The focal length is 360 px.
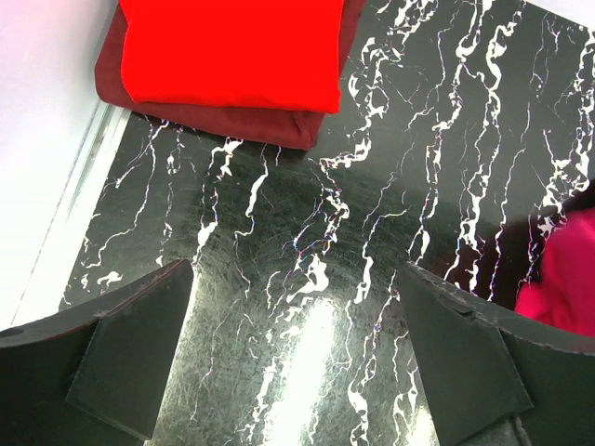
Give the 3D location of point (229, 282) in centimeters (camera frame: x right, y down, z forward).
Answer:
(-7.2, 5.7, 37.5)

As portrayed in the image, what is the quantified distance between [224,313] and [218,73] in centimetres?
23.1

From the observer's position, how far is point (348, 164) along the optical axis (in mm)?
404

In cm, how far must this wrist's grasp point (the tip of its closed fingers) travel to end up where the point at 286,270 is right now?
23.7

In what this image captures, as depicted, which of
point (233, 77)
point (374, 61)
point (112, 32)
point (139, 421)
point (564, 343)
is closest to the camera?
point (564, 343)

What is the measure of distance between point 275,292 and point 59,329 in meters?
0.308

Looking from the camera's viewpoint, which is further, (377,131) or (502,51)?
(502,51)

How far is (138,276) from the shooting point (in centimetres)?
36.1

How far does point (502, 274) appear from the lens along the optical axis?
1.385 ft

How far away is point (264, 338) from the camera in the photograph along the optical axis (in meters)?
0.375

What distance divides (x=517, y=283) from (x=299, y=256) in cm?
26.2

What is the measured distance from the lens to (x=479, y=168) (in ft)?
1.408

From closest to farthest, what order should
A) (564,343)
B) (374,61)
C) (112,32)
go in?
(564,343), (112,32), (374,61)

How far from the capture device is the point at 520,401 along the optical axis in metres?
0.070

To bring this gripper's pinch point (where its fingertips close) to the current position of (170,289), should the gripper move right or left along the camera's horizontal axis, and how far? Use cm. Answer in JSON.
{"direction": "left", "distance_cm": 4.3}

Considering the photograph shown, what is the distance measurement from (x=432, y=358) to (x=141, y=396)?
9.0 cm

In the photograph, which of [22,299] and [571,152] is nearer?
[22,299]

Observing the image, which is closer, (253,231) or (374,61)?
(253,231)

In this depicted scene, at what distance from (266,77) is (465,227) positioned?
10.92 inches

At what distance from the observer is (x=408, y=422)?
39.1cm

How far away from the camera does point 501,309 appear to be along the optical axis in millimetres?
96

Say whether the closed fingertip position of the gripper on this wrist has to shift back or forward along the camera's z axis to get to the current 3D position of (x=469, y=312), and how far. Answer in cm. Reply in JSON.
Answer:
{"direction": "back", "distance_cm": 5.5}

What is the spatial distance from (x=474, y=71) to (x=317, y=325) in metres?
0.358

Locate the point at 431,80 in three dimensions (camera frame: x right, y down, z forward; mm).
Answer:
(158, -174, 429)

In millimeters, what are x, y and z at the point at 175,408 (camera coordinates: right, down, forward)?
(-123, 181, 357)

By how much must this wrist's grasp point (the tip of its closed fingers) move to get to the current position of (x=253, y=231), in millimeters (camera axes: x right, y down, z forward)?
(-46, -14, 233)

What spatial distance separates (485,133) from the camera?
0.434 metres
